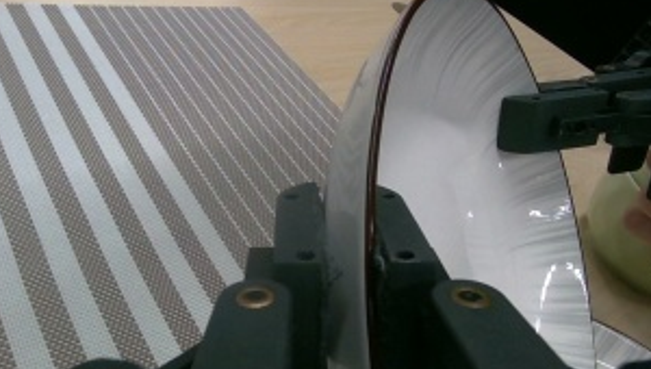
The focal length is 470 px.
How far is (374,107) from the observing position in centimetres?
8.8

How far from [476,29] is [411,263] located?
127 millimetres

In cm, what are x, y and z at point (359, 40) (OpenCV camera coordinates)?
(3.3, -14.7, 48.5)

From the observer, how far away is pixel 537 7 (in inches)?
51.54

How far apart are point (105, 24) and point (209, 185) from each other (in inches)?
6.78

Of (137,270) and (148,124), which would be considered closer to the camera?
(137,270)

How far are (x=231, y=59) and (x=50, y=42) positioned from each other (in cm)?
12.8

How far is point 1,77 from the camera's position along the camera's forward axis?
265 mm

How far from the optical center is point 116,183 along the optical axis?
24.2cm

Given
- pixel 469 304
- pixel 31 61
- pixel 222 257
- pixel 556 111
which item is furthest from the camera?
pixel 31 61

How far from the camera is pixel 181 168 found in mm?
267

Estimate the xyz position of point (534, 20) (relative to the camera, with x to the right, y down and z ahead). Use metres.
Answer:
(0.564, -0.443, 1.320)

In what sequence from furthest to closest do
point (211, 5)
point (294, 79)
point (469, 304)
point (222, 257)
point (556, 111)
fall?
point (211, 5) → point (294, 79) → point (222, 257) → point (556, 111) → point (469, 304)

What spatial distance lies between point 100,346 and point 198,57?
0.24 meters

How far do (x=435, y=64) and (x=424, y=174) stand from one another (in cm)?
4.1

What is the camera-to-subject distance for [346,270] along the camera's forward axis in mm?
81

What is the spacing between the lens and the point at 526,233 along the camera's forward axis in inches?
7.78

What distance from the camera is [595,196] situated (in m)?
0.35

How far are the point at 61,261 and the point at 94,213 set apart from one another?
0.03m

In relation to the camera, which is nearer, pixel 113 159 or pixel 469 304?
pixel 469 304

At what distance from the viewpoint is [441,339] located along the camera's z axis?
6.7 cm

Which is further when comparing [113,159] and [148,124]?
[148,124]

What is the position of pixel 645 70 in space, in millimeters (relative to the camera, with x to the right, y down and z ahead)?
(146, -52, 226)
